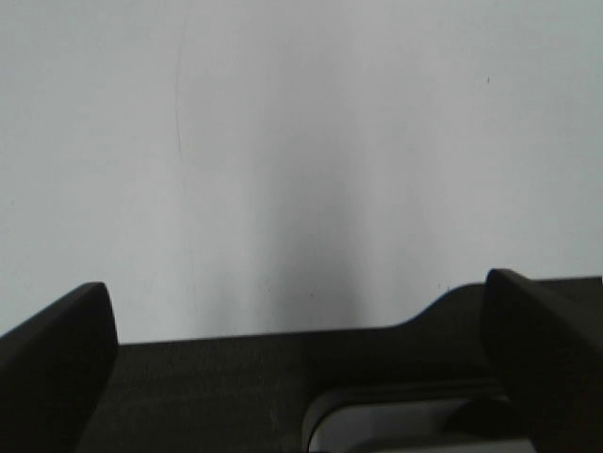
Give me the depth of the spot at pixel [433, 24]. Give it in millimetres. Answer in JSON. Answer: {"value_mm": 347}
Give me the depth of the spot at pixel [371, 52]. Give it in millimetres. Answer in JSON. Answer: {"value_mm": 341}
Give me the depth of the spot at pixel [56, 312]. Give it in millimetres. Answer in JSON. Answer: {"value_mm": 100}
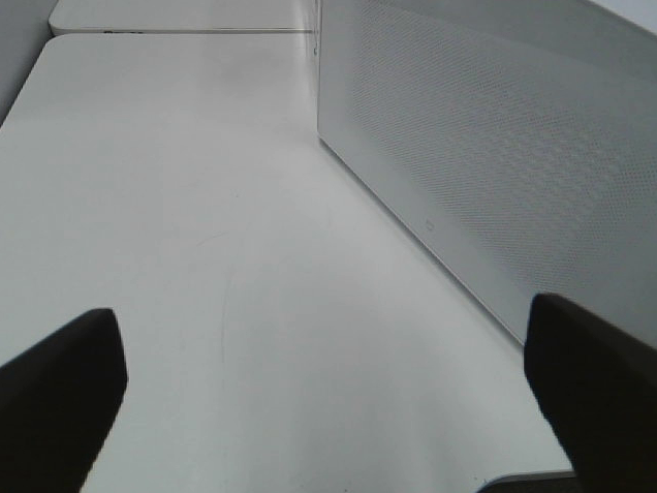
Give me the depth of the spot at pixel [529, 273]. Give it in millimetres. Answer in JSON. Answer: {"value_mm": 352}
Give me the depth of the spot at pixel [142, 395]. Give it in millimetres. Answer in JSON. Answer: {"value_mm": 373}
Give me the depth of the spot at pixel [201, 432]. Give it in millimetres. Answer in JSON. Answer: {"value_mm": 359}
